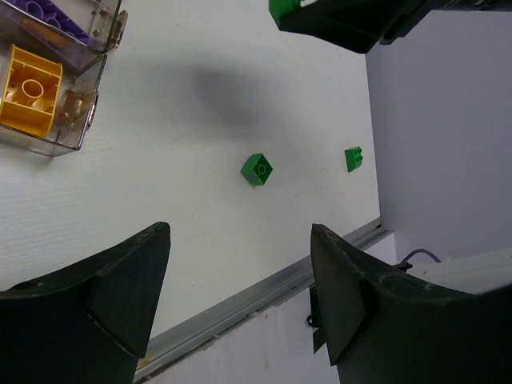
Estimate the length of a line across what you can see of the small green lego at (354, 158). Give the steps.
True size ~ 4.2 cm
Edges: (352, 147), (356, 168)
Apparent size = sqrt((356 - 352)**2 + (168 - 147)**2) = 21 px
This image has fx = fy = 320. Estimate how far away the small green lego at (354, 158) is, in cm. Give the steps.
Depth = focal length * true size / apparent size = 320 * 4.2 / 21 = 64.0 cm
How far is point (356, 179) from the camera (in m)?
0.676
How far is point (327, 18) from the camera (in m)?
0.247
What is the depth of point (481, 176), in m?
0.663
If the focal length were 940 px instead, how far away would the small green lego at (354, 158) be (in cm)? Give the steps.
Depth = focal length * true size / apparent size = 940 * 4.2 / 21 = 188.0 cm
